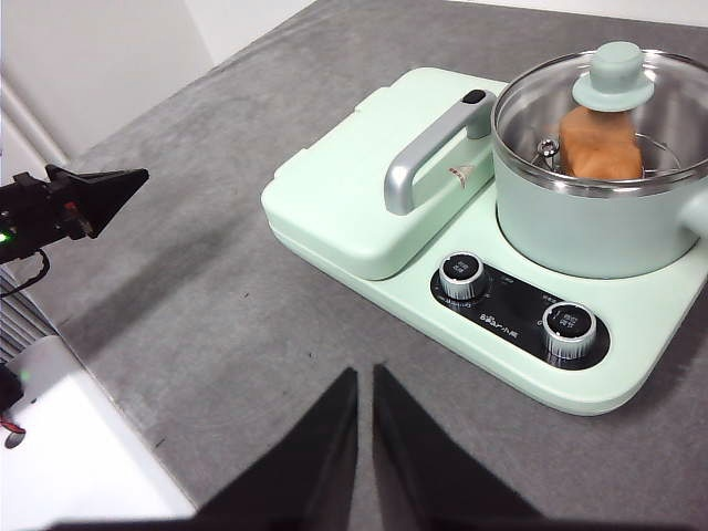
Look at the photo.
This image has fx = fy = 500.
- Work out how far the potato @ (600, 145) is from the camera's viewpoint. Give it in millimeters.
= 335
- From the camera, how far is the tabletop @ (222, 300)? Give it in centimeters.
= 51.9
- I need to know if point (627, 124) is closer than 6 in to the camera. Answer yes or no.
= no
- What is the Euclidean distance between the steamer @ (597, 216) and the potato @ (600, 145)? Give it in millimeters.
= 52
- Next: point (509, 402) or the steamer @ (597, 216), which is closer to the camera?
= steamer @ (597, 216)
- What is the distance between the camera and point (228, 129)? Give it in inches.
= 29.6
